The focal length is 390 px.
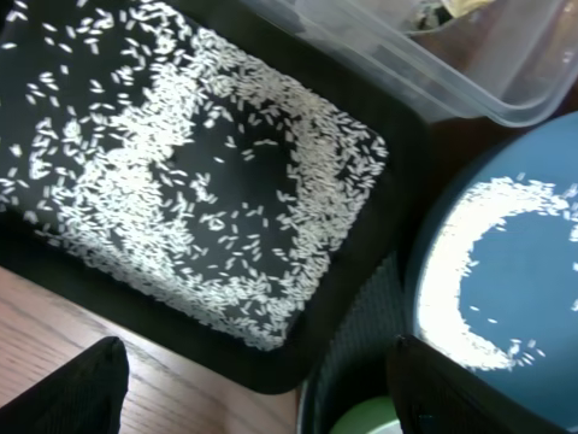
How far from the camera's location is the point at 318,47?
0.22 metres

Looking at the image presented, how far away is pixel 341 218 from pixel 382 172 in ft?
0.14

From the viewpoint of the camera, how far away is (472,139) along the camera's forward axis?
0.917 ft

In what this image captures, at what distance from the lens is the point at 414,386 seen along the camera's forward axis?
3.35 inches

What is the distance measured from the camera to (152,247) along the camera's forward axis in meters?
0.25

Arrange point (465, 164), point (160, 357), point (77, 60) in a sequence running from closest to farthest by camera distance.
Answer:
1. point (77, 60)
2. point (160, 357)
3. point (465, 164)

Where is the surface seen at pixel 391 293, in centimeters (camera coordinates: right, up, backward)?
(7.1, -5.3, -27.8)

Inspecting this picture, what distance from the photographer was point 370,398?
28.3cm

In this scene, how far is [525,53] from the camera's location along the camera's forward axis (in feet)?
0.69

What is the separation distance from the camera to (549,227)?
0.923 ft

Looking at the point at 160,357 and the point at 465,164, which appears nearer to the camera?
the point at 160,357

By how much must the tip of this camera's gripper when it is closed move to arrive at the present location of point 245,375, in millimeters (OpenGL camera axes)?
(-19, -62, -141)

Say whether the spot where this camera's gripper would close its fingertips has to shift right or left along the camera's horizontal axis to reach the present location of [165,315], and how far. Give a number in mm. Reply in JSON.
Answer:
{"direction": "left", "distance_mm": 72}

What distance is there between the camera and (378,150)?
0.875ft

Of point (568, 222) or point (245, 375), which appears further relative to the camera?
point (568, 222)

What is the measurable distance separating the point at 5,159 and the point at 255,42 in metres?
0.17

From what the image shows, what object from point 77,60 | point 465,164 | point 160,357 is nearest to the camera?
point 77,60

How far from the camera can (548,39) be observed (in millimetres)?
203

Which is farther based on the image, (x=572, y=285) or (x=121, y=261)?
(x=572, y=285)

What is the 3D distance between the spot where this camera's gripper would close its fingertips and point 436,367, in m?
0.04

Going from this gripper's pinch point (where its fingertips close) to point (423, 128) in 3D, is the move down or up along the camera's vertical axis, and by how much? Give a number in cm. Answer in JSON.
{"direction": "up", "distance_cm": 8.6}

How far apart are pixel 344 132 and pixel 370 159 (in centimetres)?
2.5

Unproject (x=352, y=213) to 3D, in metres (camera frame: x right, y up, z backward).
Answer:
(0.042, 0.002, -0.267)

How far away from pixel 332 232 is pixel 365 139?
6.5 centimetres

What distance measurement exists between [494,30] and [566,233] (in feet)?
0.48

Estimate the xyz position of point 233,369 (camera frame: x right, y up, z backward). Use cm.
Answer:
(-3.4, -9.3, -23.5)

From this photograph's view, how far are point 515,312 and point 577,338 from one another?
0.170ft
